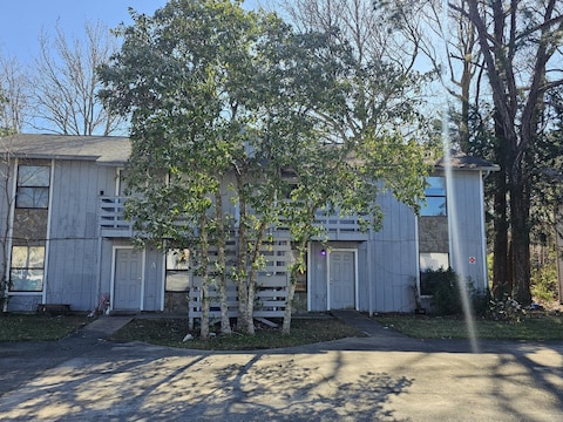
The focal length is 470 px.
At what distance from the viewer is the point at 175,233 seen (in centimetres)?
982

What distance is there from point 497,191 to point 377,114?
10154 millimetres

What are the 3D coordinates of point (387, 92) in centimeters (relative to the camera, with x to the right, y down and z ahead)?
(238, -268, 1054)

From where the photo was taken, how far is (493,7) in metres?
17.7

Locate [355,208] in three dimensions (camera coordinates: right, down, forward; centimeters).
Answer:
(162, -6, 1022)

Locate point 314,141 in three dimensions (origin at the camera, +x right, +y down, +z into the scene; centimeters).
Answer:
(74, -155, 1035)

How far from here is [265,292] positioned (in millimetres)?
12314

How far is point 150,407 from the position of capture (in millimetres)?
5730

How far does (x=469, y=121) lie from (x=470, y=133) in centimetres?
62

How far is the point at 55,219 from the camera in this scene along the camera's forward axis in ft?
49.2

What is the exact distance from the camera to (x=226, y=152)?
9292mm

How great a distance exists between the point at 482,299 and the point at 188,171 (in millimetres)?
10635

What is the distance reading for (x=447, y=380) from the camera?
721cm

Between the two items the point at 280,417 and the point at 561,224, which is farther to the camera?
the point at 561,224

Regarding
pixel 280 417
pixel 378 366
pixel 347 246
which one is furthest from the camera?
pixel 347 246

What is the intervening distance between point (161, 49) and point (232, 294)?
6115 mm

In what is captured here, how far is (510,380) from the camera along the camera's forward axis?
7293 millimetres

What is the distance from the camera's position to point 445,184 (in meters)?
16.5

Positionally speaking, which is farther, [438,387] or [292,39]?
[292,39]

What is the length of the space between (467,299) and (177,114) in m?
11.1

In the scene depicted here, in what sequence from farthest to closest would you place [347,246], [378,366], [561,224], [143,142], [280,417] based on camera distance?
[561,224]
[347,246]
[143,142]
[378,366]
[280,417]

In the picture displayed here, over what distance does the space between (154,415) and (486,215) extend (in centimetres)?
1655

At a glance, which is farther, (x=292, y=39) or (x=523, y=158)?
(x=523, y=158)
